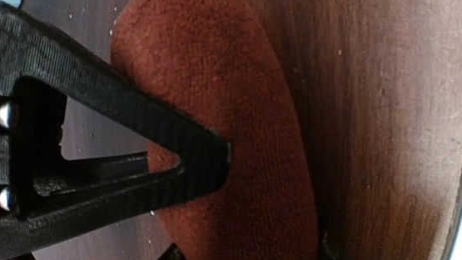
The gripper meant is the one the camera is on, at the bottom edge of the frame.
Where is the rust-brown towel near (193, 46) relative to my fingertips, in my own frame? Answer: 1.6 centimeters to the left; 7.2 centimeters up; 1.0 centimeters forward.
